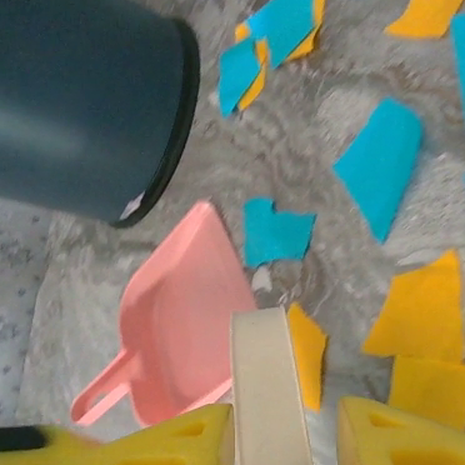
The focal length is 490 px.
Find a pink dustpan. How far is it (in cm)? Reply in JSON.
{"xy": [181, 298], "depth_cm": 39.6}
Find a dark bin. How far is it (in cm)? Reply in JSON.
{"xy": [34, 88], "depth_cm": 37.2}
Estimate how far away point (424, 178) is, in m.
0.24
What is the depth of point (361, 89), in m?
0.29
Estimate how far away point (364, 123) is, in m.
0.28
